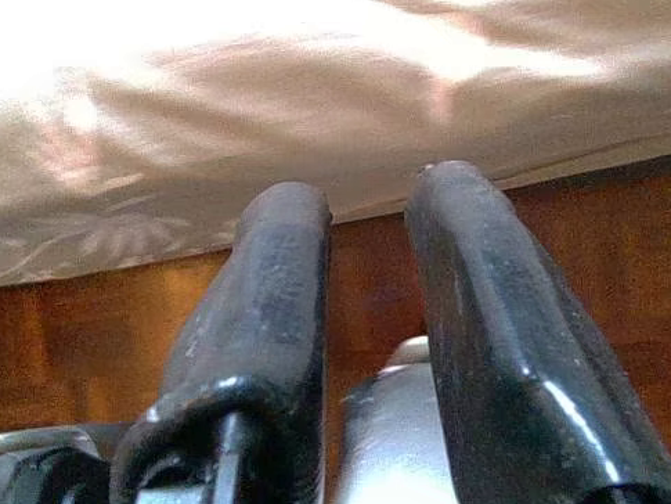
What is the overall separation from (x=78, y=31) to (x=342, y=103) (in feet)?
0.428

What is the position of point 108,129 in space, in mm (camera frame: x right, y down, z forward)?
(-116, -63, 287)

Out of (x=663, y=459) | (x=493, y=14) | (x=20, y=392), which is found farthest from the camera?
(x=20, y=392)

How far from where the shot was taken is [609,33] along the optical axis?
24.6 cm

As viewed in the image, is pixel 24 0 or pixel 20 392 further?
pixel 20 392

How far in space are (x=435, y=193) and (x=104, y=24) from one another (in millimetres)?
243

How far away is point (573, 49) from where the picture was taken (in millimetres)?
250

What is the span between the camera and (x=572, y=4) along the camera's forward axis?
0.241 m

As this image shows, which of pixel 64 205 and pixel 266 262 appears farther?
pixel 64 205

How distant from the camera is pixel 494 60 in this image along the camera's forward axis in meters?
0.256

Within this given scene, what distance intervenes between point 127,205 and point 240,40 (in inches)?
5.61

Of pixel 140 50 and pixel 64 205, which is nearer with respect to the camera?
pixel 140 50

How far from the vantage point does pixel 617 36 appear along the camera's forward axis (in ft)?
0.808

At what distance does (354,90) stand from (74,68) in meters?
0.137

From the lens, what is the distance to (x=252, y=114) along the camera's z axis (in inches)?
11.08

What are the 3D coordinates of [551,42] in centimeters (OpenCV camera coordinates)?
(9.9, -9.7, 24.9)

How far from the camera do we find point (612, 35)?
24.6 centimetres

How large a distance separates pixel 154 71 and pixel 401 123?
12.4cm

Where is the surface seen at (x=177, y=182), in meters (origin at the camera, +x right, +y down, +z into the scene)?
(-0.090, -0.040, 0.323)

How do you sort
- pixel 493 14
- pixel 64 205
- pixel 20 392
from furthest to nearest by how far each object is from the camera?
pixel 20 392, pixel 64 205, pixel 493 14

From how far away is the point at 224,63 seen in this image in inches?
10.47

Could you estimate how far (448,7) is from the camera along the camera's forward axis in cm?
24.7

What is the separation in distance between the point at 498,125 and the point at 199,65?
151mm
